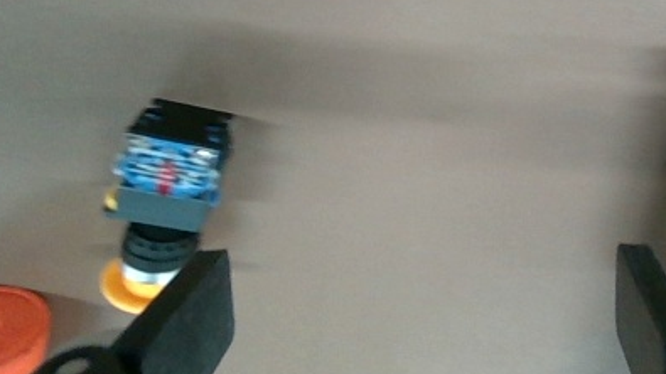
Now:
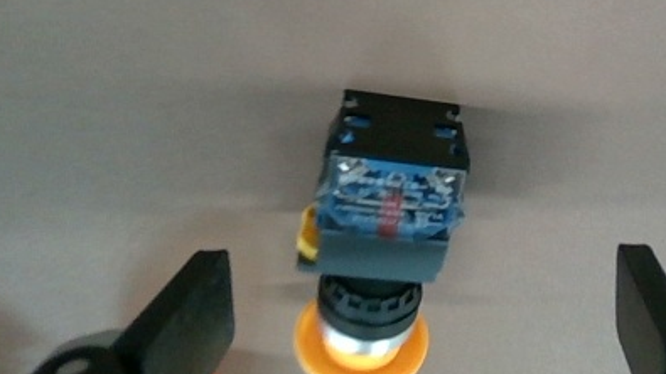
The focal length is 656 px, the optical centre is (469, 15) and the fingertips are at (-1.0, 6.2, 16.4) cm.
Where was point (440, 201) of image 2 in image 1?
[199, 170]
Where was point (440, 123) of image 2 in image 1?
[212, 122]
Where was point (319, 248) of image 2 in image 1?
[118, 201]
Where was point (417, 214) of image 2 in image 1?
[183, 178]
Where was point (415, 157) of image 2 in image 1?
[183, 139]
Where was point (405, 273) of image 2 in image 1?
[175, 222]
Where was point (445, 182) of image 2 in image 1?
[203, 157]
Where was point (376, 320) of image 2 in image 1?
[157, 257]
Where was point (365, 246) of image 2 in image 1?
[147, 200]
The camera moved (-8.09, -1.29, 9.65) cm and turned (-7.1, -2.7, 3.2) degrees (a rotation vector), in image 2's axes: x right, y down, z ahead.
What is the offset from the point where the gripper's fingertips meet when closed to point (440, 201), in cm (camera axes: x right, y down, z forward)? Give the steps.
Same point in image 1: (199, 170)
Lens distortion: small
Without the rotation = (199, 170) rotated by (7.1, 2.7, -3.2) degrees = (246, 98)
Parallax in x = 246 - 440 = -194 px
Pixels from centre = 246 - 469 = -223 px
Depth = (focal length × move right - pixels from centre × move ahead) / parallax = (656 × (-8.09) - (-223) × 9.65) / (-194) = (-5307.04 - (-2151.95)) / (-194) = -3155.09 / (-194) = 16.3 cm
Right of the camera = (x - centre x) × depth / focal length = (440 - 469) × 16.3 / 656 = -0.7 cm
Down from the camera = (y - centre y) × depth / focal length = (201 - 15) × 16.3 / 656 = 4.6 cm
From the fingertips = (right, down, depth) - fingertips = (-0.7, 4.6, 16.3) - (-1.0, 6.2, 16.4) = (0.3, -1.6, -0.1) cm
If I closed now, would that point be between the fingertips? maybe
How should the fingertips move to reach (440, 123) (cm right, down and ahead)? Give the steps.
Same point in image 1: (212, 122)
Lens distortion: small
Without the rotation = (212, 122) rotated by (7.1, 2.7, -3.2) degrees = (254, 52)
Parallax in x = 254 - 440 = -186 px
Pixels from centre = 254 - 469 = -215 px
Depth = (focal length × move right - pixels from centre × move ahead) / parallax = (656 × (-8.09) - (-215) × 9.65) / (-186) = (-5307.04 - (-2074.75)) / (-186) = -3232.29 / (-186) = 17.4 cm
Right of the camera = (x - centre x) × depth / focal length = (440 - 469) × 17.4 / 656 = -0.8 cm
Down from the camera = (y - centre y) × depth / focal length = (123 - 15) × 17.4 / 656 = 2.9 cm
From the fingertips = (right, down, depth) - fingertips = (-0.8, 2.9, 17.4) - (-1.0, 6.2, 16.4) = (0.2, -3.3, 1.0) cm
If I closed now, would that point be between the fingertips? no
